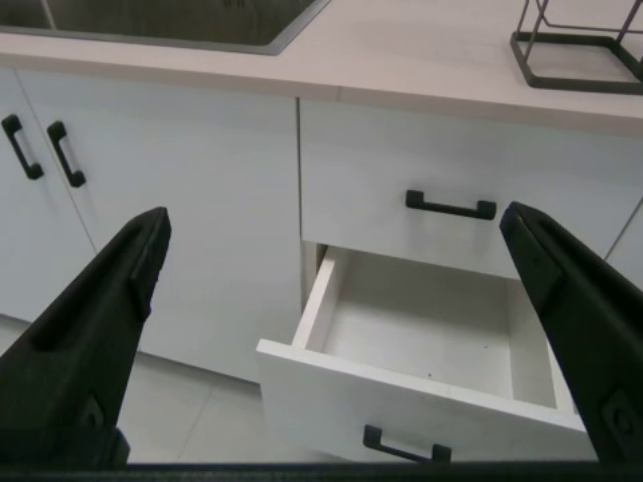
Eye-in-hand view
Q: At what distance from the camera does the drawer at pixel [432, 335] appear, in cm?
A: It's 68.5 cm away.
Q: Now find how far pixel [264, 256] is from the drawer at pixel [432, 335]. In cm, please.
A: approx 28.8 cm
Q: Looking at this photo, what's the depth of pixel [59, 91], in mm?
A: Maybe 543 mm.
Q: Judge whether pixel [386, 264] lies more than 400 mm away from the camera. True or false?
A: True
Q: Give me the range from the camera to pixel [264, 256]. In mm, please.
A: The depth is 638 mm.
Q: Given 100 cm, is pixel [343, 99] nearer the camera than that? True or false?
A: True
